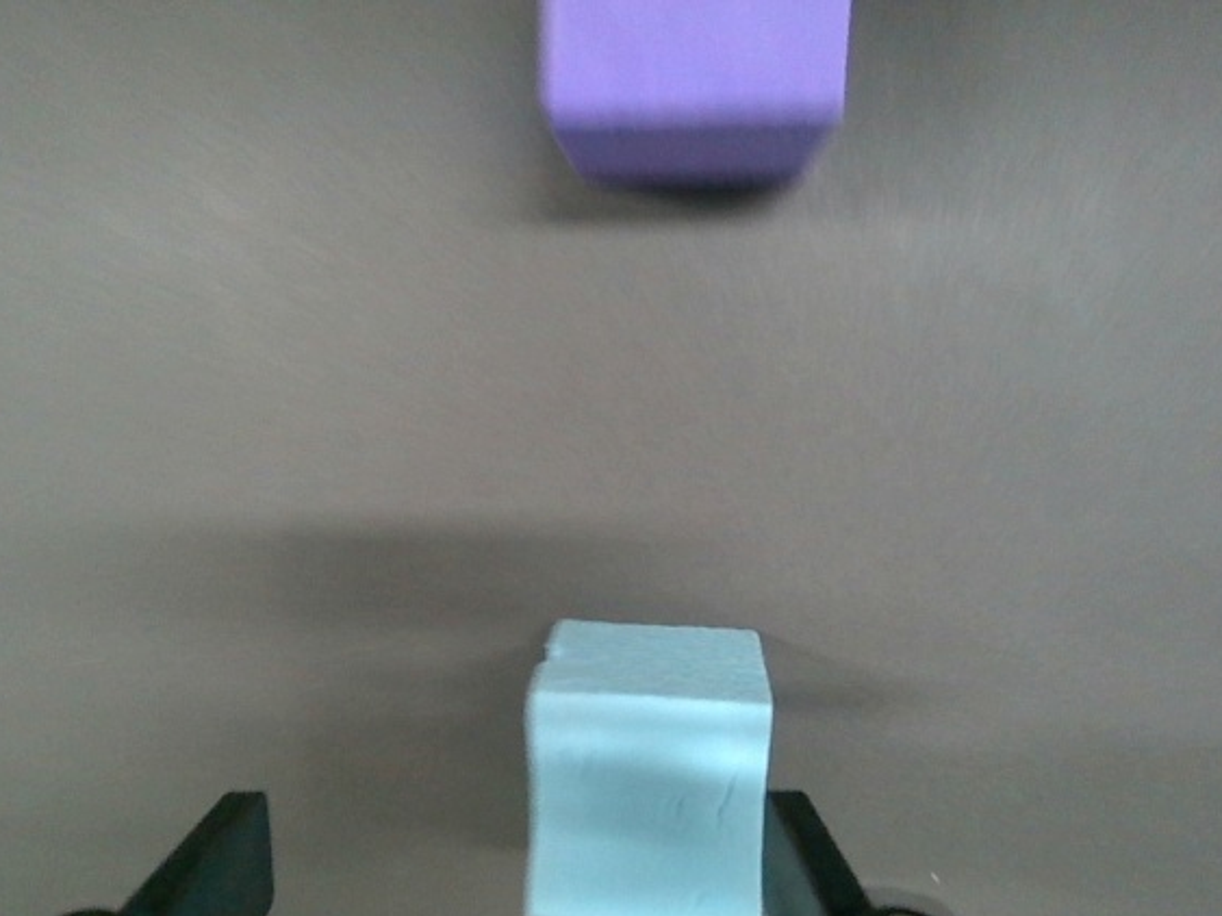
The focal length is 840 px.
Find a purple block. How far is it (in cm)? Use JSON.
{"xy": [663, 92], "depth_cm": 17.5}
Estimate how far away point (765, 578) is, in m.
0.246
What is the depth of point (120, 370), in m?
0.264
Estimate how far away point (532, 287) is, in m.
0.241
